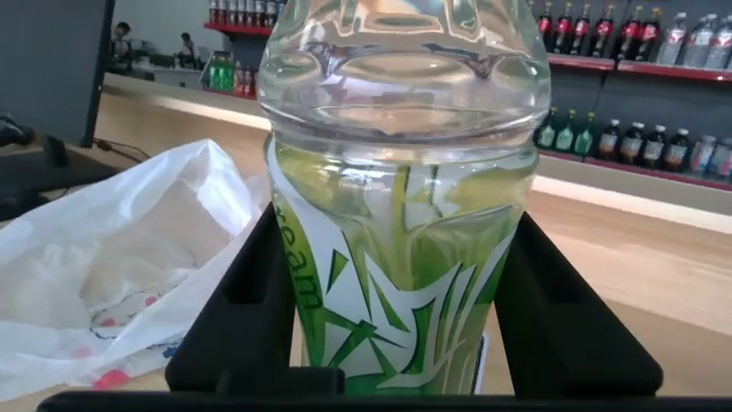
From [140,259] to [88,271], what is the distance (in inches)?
2.00

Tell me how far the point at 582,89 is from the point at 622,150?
1.270 feet

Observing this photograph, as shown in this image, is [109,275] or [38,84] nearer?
[109,275]

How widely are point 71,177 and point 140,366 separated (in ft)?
1.842

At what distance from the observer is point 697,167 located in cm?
160.6

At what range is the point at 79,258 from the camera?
14.75 inches

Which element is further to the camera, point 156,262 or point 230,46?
point 230,46

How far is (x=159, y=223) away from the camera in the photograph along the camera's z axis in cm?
43.8

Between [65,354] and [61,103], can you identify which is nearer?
[65,354]

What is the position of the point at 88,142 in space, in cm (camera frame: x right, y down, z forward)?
(-45.4, -10.6, 60.6)

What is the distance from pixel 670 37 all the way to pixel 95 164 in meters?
2.065

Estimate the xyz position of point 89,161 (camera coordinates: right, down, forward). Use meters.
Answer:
(-0.567, -0.093, 0.760)

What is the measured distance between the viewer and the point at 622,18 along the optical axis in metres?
1.603

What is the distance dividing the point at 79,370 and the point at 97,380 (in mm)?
14

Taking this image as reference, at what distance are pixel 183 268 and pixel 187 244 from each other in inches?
1.13

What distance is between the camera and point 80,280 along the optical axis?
37.1 centimetres

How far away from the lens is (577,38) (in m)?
1.686

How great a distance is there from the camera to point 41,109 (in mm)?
605

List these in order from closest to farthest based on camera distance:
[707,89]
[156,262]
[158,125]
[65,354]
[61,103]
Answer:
[65,354], [156,262], [61,103], [158,125], [707,89]

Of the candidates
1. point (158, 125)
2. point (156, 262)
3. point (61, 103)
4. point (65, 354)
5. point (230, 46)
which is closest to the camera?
point (65, 354)

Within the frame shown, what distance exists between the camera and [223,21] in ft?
7.239

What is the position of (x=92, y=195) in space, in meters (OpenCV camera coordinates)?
(-0.279, -0.012, 0.378)

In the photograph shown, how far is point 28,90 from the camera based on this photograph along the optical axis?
601 mm
